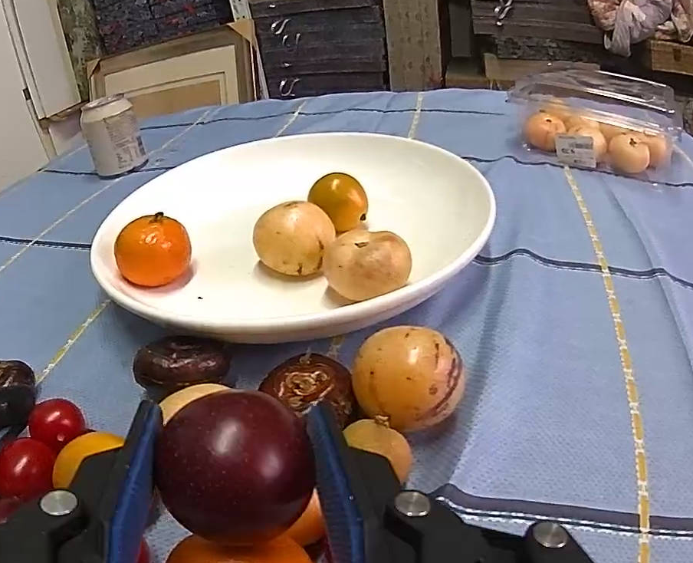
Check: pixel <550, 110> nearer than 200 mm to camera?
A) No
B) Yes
A
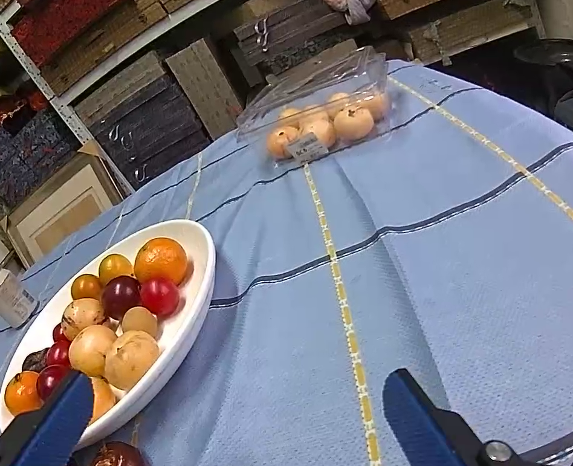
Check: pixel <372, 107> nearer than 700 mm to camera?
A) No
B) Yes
B
